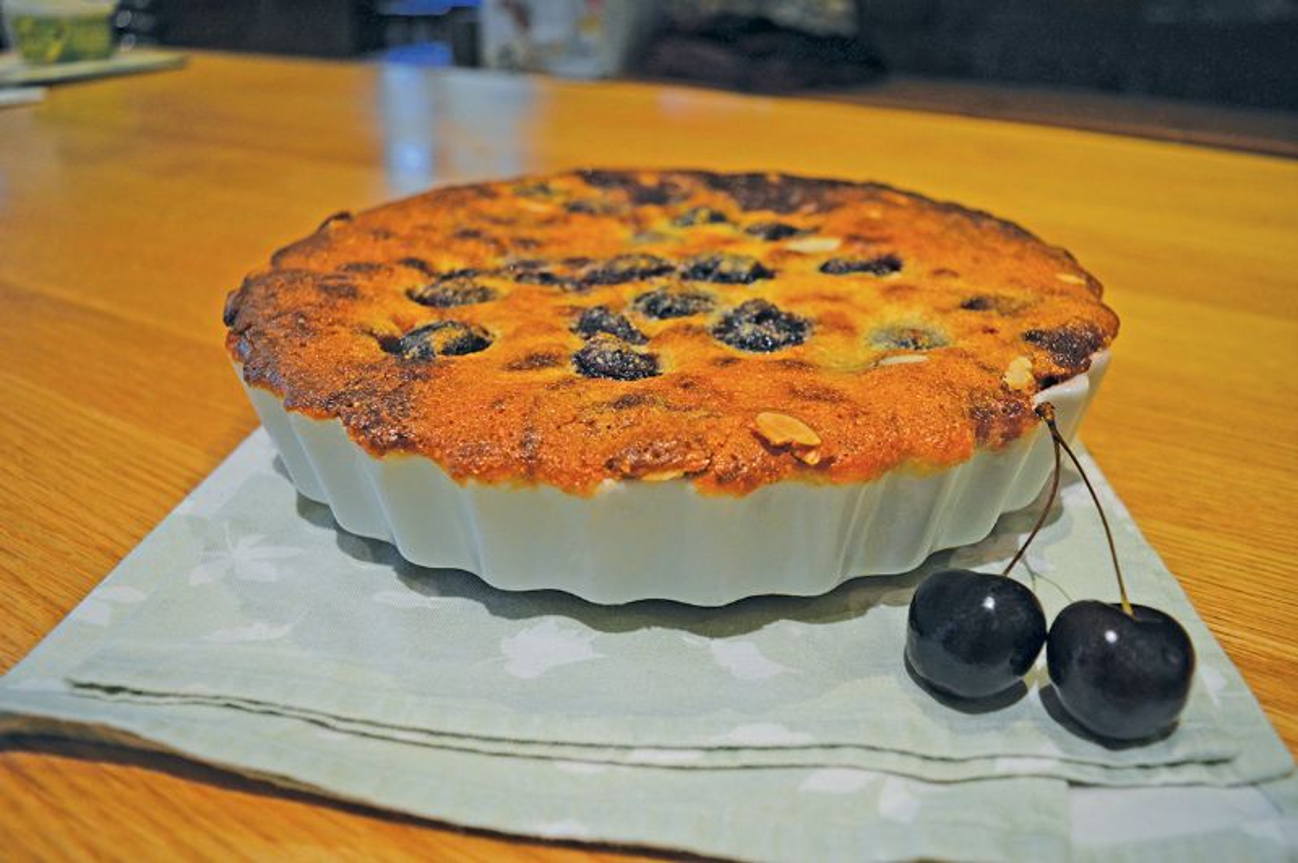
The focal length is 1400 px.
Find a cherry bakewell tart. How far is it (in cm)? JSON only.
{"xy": [667, 378], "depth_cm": 33.9}
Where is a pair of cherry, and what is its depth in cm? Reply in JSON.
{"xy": [1081, 639], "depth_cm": 28.5}
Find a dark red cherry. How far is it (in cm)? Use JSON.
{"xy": [1120, 669], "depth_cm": 27.9}
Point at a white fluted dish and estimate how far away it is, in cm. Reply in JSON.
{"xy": [669, 515], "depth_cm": 30.3}
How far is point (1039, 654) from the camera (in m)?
0.296
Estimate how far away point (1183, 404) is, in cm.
44.1
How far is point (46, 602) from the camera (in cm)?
33.1
